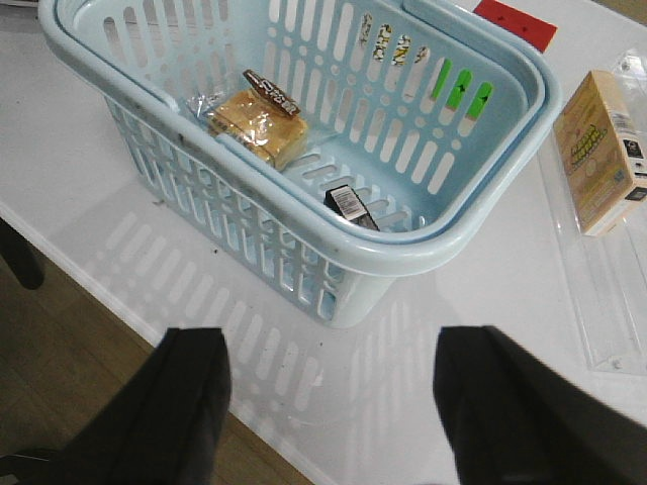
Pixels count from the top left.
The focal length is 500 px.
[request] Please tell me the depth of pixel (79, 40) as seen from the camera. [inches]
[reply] Its depth is about 12.1 in.
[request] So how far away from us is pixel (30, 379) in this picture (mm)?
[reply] It's about 1108 mm away.
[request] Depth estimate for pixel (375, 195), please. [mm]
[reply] 497 mm.
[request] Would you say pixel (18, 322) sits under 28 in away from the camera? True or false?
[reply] false
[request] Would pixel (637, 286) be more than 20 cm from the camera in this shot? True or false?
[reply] true
